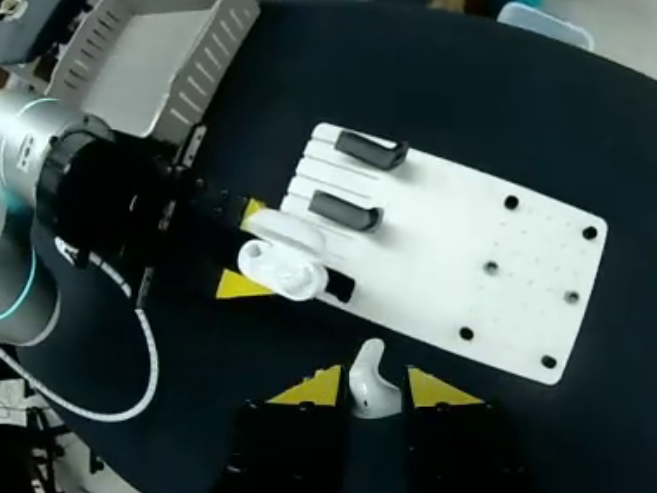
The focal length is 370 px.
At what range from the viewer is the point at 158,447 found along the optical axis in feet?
1.225

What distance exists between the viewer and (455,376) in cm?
29.4

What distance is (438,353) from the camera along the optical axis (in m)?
0.301

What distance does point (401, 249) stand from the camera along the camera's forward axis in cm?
31.4

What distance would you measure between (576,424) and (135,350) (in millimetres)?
490

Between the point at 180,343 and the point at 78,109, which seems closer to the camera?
the point at 180,343

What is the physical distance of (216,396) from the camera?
356mm

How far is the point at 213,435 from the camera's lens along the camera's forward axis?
0.353 m

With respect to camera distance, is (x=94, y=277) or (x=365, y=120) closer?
(x=365, y=120)

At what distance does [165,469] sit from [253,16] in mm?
592

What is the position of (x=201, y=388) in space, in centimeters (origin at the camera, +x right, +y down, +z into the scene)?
(-14.2, 15.4, 36.3)

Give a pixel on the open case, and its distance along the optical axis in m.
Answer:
[282,265], 0.202 m

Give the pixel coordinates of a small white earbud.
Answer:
(369, 376)

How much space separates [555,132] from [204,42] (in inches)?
15.22

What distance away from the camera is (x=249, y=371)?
0.349 meters

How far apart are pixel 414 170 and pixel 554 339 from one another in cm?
20.0

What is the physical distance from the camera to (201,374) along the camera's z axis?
0.364 meters

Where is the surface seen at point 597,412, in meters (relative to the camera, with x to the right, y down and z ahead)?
(0.247, 0.163, 0.249)

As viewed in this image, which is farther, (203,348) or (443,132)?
(203,348)
